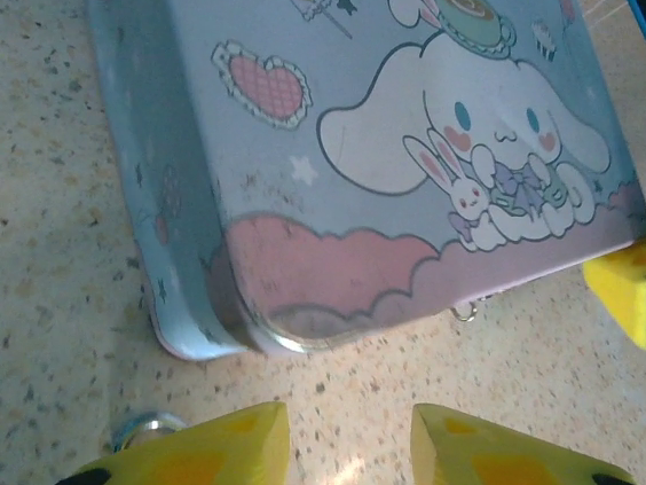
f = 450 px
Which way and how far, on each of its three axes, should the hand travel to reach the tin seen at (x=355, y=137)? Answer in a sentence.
The displacement from the fingertips to the tin seen at (x=355, y=137) in the end-effector frame is 0.1 centimetres right, 5.4 centimetres up and 2.7 centimetres forward.

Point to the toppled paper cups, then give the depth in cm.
I can't tell, because I don't see any toppled paper cups.

